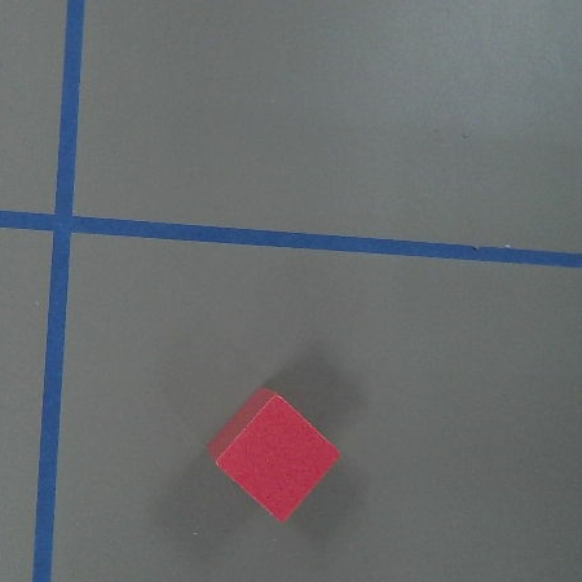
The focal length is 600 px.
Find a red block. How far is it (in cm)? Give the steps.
Pixel: (269, 449)
Edges: (242, 486), (304, 418)
Size in the image = √((304 - 242)² + (486 - 418)²) = 92 px
Physical size ≈ 4.9 cm
Depth = focal length × physical size / size in the image = 600 × 4.9 / 92 = 32.0 cm
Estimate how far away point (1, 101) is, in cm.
35.2
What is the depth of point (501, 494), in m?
0.400
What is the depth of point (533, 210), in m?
0.416
